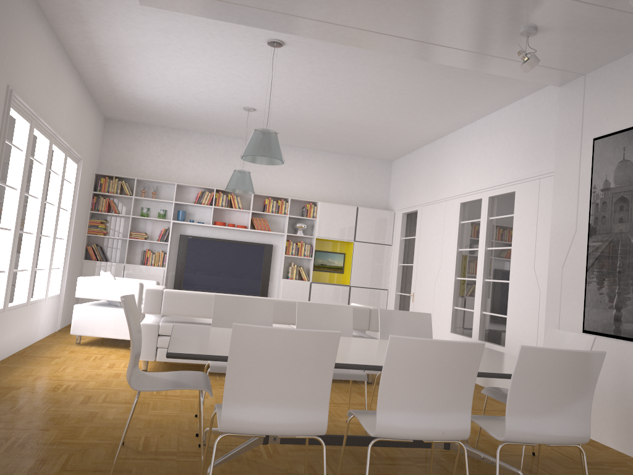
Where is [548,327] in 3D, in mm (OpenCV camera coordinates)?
(2279, 998, 5395)

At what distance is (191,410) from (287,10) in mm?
3349

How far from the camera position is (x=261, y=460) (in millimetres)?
3357

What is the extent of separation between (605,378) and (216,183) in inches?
282

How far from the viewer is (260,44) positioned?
5777 millimetres

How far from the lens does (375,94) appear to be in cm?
699

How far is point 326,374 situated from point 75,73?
622 cm

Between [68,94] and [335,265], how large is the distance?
5.42m

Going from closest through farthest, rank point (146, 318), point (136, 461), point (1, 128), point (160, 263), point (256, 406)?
point (256, 406)
point (136, 461)
point (1, 128)
point (146, 318)
point (160, 263)

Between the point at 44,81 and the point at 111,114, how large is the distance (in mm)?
3541

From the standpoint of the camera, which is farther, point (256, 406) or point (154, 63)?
point (154, 63)

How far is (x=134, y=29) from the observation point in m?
5.70

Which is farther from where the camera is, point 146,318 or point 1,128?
point 146,318

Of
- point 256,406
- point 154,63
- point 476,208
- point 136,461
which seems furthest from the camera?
point 476,208

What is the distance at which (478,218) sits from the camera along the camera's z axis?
7.38 meters

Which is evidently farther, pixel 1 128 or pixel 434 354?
pixel 1 128

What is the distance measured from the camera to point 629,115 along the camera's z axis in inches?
184

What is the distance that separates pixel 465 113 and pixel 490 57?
2.30 meters

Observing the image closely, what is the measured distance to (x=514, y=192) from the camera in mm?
6579

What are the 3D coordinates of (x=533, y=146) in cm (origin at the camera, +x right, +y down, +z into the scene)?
(248, -90, 627)

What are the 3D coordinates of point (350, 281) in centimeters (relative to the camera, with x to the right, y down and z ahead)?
(63, 101, 1005)

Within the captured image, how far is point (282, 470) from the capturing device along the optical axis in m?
3.21

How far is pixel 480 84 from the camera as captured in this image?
628 cm
